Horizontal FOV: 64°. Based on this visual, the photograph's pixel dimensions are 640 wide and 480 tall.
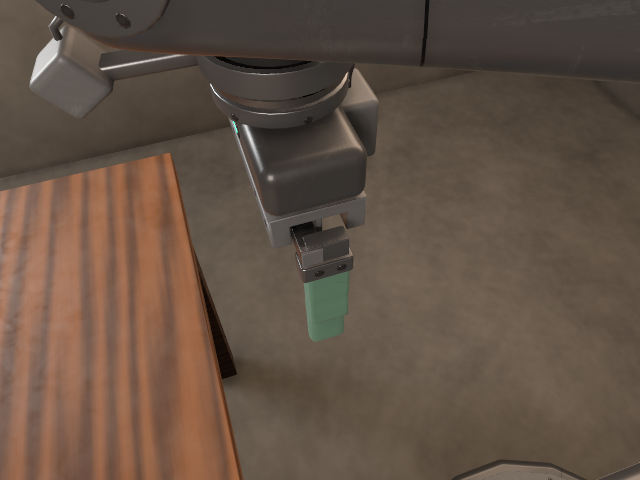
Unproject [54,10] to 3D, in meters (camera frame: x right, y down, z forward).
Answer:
(-0.061, -0.053, 0.117)

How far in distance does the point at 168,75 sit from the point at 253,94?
1.923m

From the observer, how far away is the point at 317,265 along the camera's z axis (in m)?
0.233

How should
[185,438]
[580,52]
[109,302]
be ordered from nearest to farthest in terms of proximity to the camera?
[580,52], [185,438], [109,302]

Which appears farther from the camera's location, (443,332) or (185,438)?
(443,332)

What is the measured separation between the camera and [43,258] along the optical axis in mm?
787

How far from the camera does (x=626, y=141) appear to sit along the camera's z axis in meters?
2.097

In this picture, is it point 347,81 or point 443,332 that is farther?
point 443,332

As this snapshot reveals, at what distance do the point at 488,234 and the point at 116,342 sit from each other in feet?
4.697

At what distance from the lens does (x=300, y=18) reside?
0.102 m

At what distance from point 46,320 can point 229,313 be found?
3.059 feet

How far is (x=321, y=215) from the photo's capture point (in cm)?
23.1

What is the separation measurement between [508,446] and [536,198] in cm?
95.1

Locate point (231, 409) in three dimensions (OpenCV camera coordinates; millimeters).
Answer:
(-252, 482, 1443)

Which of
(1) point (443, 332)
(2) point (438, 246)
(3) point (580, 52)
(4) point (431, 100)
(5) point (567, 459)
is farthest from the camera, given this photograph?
(4) point (431, 100)

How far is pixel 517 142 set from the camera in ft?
6.921

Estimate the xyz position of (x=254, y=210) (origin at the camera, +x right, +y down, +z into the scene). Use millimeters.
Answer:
(-247, -111, 1911)

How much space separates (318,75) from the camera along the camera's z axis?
0.656 ft

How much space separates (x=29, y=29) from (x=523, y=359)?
6.210 ft

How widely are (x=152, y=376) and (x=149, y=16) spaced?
2.046 feet

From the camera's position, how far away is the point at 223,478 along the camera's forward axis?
583 mm

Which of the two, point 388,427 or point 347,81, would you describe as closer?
point 347,81

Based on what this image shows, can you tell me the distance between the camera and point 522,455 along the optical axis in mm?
1347
